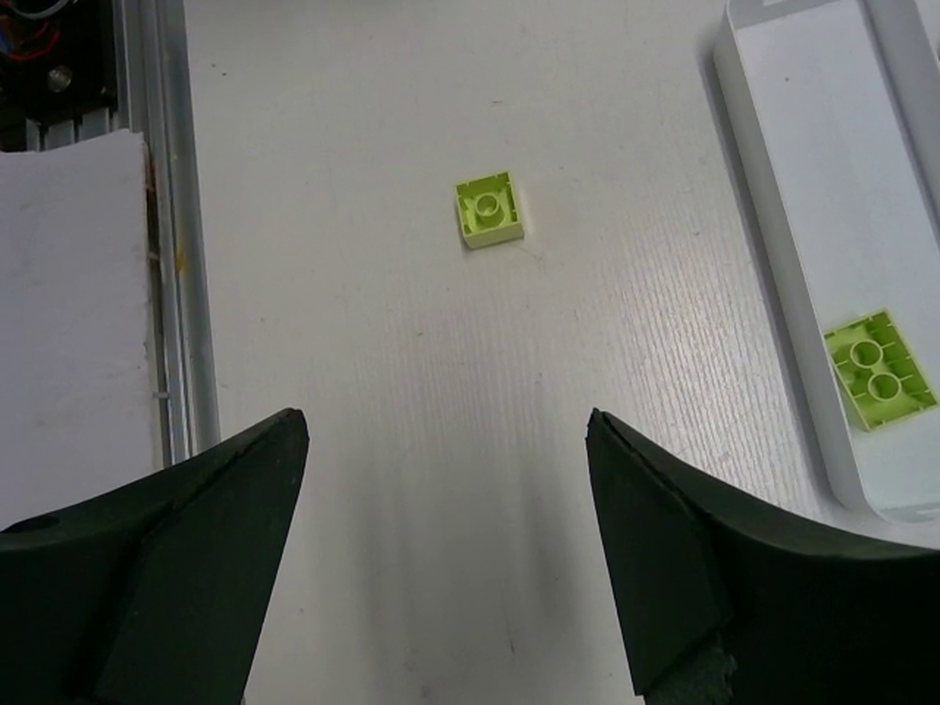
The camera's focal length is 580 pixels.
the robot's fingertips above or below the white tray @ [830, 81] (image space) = below
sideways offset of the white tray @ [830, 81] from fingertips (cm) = right by 19.2
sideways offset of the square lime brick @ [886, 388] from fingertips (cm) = right by 19.3
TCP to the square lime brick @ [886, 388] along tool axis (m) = 0.072
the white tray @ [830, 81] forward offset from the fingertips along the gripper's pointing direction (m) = 0.219
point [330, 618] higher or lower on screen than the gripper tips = lower
